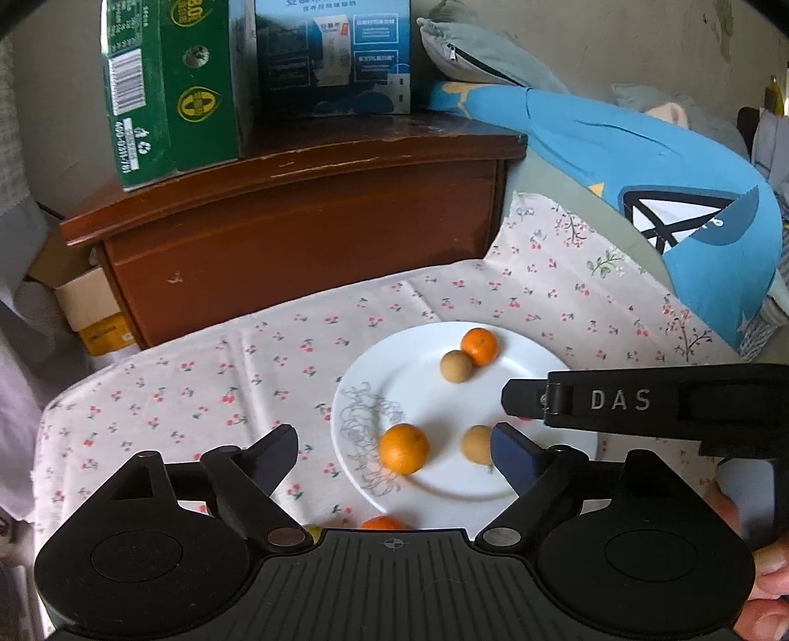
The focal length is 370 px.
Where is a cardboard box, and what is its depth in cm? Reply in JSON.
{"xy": [327, 58], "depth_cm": 42.0}
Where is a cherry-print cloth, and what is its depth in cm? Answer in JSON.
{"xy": [552, 281], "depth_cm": 38.9}
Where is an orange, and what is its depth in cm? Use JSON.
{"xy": [404, 448], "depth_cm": 22.9}
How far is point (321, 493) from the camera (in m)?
0.234
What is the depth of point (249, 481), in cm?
8.1
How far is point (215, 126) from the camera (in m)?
0.237
